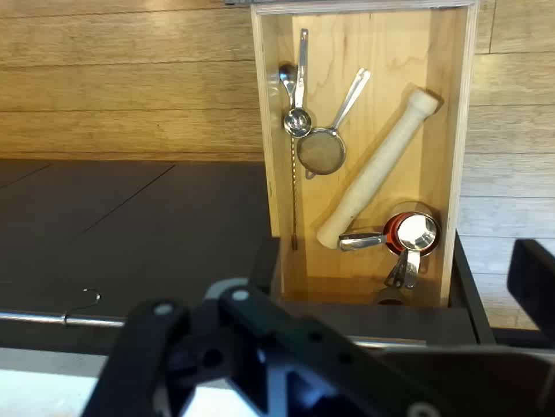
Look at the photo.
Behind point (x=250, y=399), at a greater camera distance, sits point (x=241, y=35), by 45.1 inches.
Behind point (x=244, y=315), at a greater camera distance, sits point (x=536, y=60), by 36.1 inches.
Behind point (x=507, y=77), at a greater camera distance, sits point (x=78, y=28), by 12.7 inches.
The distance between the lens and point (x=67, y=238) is 37.8 inches.
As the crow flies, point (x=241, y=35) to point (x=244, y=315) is 49.9 inches.
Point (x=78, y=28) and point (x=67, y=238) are 30.3 inches apart.
